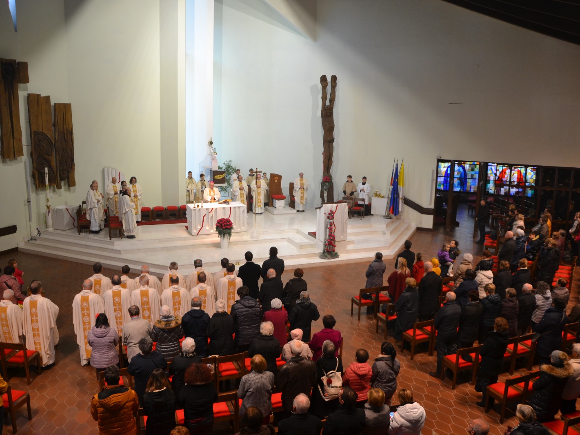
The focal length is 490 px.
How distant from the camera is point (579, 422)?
5.19 m

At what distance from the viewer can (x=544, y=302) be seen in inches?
299

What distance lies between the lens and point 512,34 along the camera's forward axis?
14.7 m

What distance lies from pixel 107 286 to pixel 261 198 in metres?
9.29

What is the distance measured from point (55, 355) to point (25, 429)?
190cm

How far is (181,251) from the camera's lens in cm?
1257

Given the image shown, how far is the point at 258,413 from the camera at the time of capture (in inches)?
157

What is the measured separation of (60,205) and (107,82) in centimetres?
398

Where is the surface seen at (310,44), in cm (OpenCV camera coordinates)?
(73, -621, 1756)

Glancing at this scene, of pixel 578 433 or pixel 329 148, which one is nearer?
pixel 578 433

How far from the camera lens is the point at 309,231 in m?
14.1

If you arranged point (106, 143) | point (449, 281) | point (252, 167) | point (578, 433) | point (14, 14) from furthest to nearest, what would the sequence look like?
point (252, 167) → point (106, 143) → point (14, 14) → point (449, 281) → point (578, 433)

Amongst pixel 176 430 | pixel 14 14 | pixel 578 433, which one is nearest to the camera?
pixel 176 430

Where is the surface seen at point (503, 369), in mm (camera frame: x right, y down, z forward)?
(3200, 2281, 7324)

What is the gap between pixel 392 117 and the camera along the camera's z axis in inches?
668

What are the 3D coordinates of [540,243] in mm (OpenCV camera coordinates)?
(5398, 559, 10558)

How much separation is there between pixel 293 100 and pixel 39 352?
1320 centimetres

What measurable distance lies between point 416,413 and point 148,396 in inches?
99.0

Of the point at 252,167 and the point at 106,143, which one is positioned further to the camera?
the point at 252,167

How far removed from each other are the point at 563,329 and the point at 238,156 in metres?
13.4

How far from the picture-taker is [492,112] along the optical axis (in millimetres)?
15226

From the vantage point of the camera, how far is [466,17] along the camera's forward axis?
15.3 m
